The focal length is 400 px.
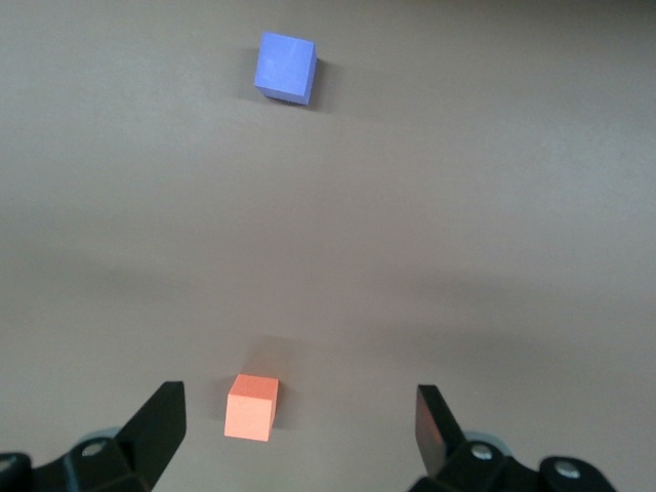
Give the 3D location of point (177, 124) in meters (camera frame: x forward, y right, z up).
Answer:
(0.522, -0.202, 0.163)

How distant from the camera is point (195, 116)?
1.706 ft

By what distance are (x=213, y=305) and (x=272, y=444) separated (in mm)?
234

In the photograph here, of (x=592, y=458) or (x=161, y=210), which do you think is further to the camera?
(x=592, y=458)

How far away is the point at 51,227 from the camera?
549 millimetres

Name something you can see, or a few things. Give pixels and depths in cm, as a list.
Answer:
- purple block (285, 67): 45.1 cm
- orange block (253, 407): 52.8 cm

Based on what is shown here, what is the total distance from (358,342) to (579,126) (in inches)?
16.36

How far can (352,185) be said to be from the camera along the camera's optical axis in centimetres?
53.3

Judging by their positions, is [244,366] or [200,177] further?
[244,366]

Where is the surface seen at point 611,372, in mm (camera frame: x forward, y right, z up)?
(573, 410, -183)

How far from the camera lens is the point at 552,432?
59.1 centimetres

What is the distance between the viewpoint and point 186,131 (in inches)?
20.62

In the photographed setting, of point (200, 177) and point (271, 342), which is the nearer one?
point (200, 177)

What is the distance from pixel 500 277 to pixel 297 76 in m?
0.38

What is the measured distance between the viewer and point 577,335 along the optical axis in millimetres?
564

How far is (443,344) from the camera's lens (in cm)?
57.0

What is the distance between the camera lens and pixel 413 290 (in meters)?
0.56

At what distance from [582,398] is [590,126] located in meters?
0.39
